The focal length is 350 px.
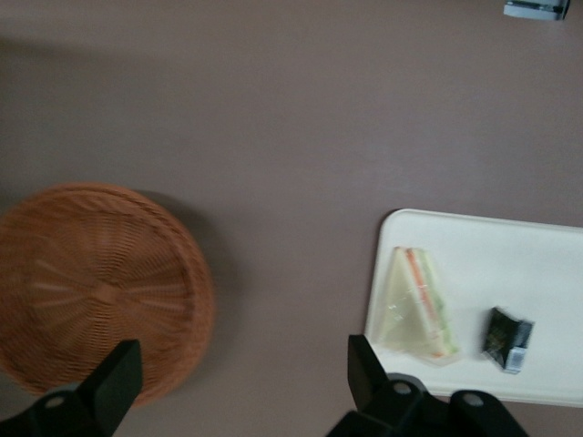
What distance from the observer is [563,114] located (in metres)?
0.482

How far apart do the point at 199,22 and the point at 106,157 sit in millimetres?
214

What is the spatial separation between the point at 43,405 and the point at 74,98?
468 mm

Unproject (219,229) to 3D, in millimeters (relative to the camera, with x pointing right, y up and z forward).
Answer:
(-101, -9, 483)

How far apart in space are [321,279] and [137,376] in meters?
0.370

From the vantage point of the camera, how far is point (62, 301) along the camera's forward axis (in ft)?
1.561

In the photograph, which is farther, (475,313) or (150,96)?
(475,313)

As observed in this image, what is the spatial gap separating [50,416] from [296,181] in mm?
407

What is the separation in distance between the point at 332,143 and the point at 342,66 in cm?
10.0

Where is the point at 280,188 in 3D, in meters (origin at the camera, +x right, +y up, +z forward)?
(-0.019, 0.048, 0.480)

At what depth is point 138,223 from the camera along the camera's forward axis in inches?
18.18

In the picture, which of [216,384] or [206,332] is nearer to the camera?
[206,332]

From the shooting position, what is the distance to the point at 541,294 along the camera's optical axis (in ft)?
1.678

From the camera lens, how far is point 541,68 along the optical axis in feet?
1.555

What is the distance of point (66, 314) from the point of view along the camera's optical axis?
0.478 meters

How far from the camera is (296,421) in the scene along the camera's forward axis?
521 millimetres

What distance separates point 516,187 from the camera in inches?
19.37

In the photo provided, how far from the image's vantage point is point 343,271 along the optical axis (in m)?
0.497

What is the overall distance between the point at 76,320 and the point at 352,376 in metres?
0.474

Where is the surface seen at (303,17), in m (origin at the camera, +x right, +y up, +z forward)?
(0.012, 0.266, 0.455)

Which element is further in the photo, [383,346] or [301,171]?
[383,346]
